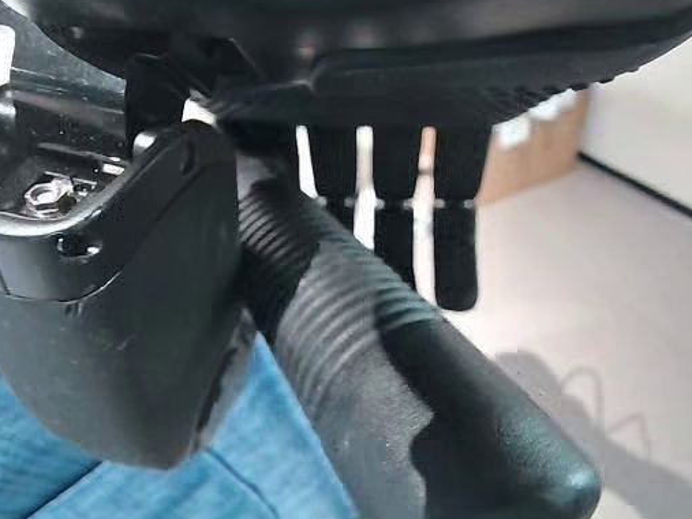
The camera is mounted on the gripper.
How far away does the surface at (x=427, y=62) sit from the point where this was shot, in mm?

Maybe 57 millimetres.

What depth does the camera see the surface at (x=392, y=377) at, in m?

Roughly 0.065 metres.

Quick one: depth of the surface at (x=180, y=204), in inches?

Close to 2.5 inches.

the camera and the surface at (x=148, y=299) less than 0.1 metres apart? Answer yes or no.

yes

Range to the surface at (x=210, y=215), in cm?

7.1 centimetres or so.

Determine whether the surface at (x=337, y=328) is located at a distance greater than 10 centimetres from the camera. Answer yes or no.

no

